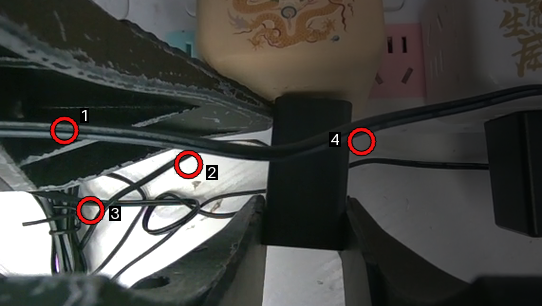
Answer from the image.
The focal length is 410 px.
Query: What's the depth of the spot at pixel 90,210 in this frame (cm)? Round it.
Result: 23
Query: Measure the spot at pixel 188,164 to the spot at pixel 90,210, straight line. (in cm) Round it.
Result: 6
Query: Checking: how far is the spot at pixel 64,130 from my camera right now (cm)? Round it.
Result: 11
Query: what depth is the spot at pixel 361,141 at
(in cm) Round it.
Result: 22
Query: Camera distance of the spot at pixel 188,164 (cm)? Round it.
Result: 23
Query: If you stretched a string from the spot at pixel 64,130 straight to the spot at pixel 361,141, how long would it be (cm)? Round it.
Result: 15
